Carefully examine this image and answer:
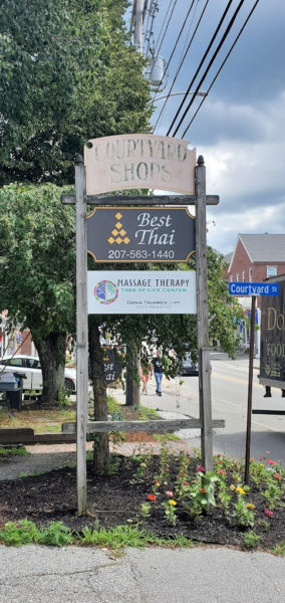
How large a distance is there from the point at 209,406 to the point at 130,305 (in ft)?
4.36

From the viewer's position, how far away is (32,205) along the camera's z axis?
7.05 meters

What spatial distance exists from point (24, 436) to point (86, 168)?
5.69m

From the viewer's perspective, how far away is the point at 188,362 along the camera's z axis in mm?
33094

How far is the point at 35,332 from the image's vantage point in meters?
7.61

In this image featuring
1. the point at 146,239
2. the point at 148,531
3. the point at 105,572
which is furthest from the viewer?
the point at 146,239

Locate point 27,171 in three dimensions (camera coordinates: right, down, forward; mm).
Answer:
(-3000, -3393, 16188)

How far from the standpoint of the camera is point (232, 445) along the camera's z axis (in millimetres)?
11570

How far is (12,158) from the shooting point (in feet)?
51.1

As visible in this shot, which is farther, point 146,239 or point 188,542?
point 146,239

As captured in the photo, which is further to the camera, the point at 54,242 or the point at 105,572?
the point at 54,242

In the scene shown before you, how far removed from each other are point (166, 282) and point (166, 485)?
2.24 metres

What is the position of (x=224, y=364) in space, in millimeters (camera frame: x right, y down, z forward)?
(6109, 4685, 46312)

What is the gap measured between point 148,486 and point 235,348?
2.40 metres

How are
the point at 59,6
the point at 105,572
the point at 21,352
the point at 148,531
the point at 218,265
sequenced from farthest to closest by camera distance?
the point at 21,352
the point at 59,6
the point at 218,265
the point at 148,531
the point at 105,572

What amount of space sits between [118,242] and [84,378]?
146 cm

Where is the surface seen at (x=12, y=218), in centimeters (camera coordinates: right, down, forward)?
(-142, -90, 676)

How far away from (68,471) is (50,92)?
898 centimetres

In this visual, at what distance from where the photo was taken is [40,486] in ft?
23.4

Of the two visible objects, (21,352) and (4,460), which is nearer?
(4,460)

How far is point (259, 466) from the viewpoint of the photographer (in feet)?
24.6

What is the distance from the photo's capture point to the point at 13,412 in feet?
48.9

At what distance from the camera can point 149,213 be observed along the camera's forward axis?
6.57 meters
